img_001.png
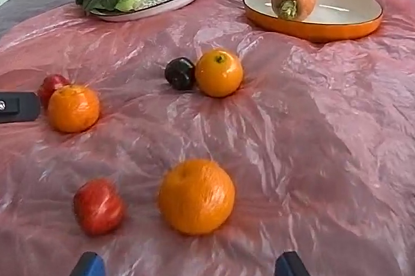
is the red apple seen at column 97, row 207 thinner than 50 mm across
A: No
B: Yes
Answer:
B: Yes
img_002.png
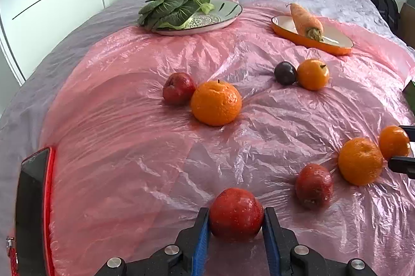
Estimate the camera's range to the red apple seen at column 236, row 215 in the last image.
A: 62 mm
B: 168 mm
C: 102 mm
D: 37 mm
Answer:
C: 102 mm
